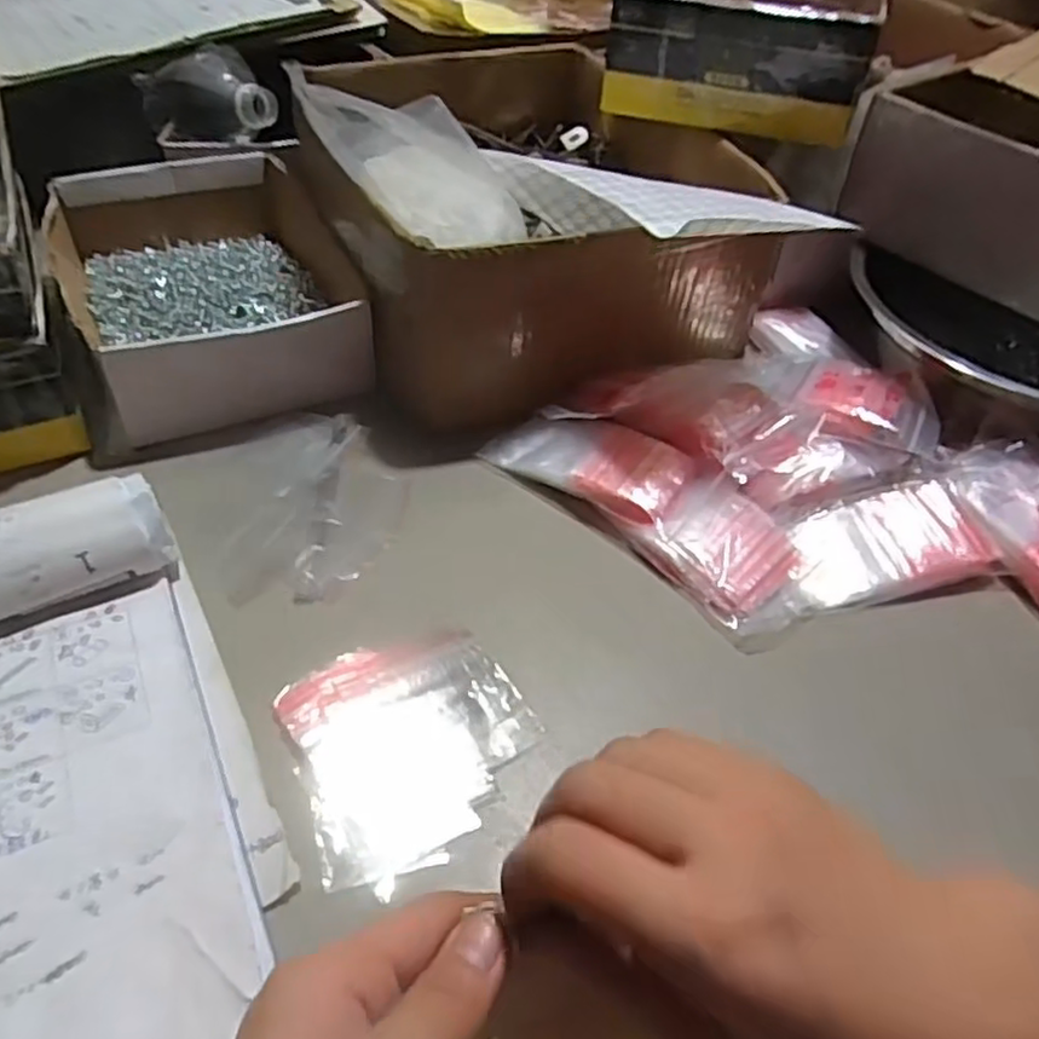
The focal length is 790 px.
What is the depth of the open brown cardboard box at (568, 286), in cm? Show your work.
Edge pixels: (306, 193), (780, 193)
Actual span: about 33.0 cm
Apparent span = 780 - 306 = 474 px
Depth = focal length * actual span / apparent span = 790 * 33.0 / 474 = 55.0 cm
